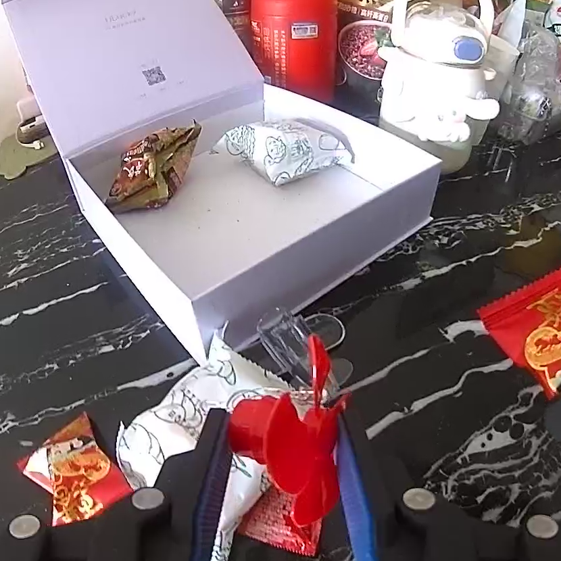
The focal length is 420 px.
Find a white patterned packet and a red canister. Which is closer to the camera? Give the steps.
White patterned packet: pixel (287, 151), depth ≈ 32.0 cm
Red canister: pixel (295, 23), depth ≈ 37.3 cm
Compare the depths: 32.0 < 37.3
Answer: white patterned packet
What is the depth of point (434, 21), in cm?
26.8
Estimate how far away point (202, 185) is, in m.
0.361
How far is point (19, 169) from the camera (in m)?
0.419
